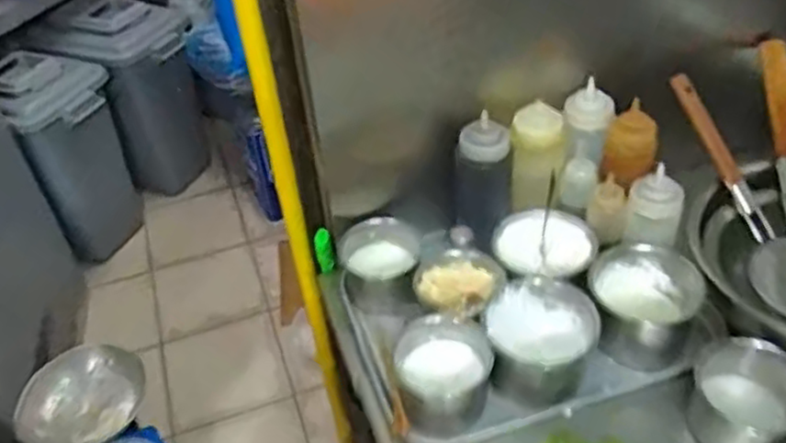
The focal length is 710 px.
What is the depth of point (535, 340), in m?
0.83
